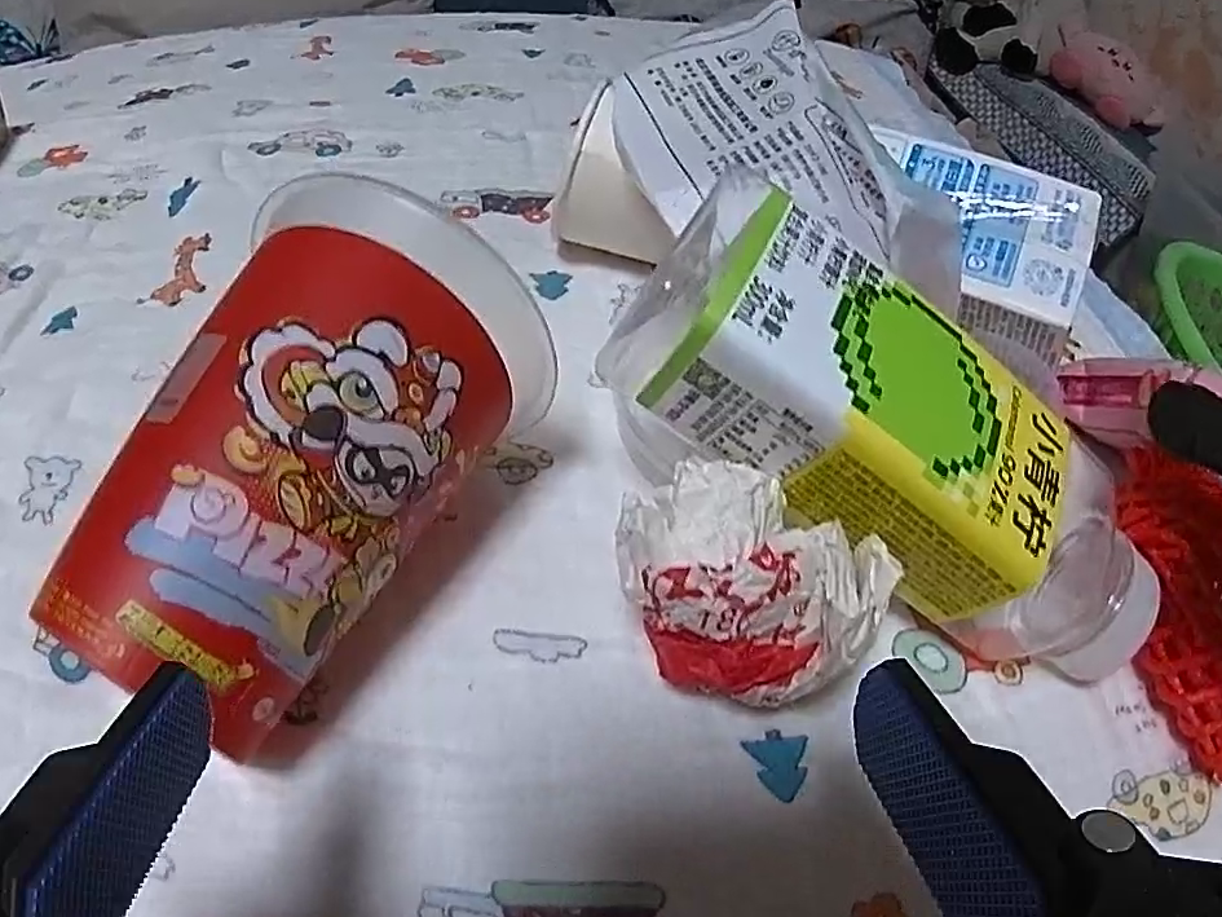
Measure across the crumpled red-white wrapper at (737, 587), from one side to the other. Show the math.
Physical span ≈ 4.7 cm
Edges: (680, 690), (783, 506)
Span in the image = √((783 − 680)² + (690 − 506)²) = 211 px
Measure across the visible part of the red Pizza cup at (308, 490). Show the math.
Physical span ≈ 6.3 cm
Edges: (157, 393), (405, 553)
Span in the image = √((405 − 157)² + (553 − 393)²) = 295 px
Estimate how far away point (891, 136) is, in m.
0.270
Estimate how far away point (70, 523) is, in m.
0.209
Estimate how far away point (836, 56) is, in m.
0.559
